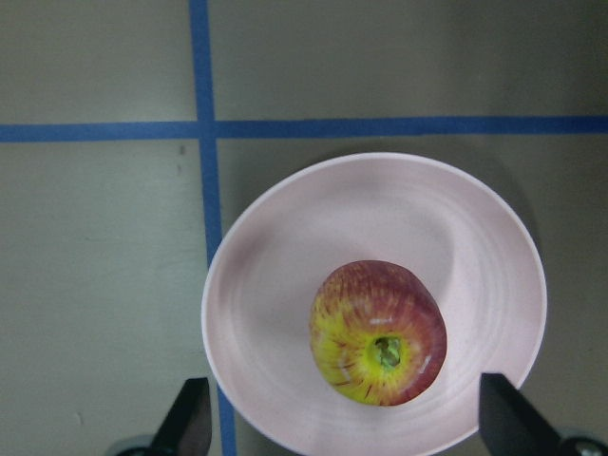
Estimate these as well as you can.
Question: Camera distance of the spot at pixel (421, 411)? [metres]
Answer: Somewhere near 0.29 metres.

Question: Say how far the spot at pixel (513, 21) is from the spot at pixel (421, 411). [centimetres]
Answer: Somewhere around 24 centimetres.

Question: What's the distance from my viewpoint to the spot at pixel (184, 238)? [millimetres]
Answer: 267 millimetres.

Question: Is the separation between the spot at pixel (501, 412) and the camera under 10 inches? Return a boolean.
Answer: true

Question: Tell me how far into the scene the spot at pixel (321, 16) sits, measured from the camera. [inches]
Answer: Roughly 9 inches from the viewpoint.

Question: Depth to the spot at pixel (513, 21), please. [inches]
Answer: Somewhere near 9 inches.

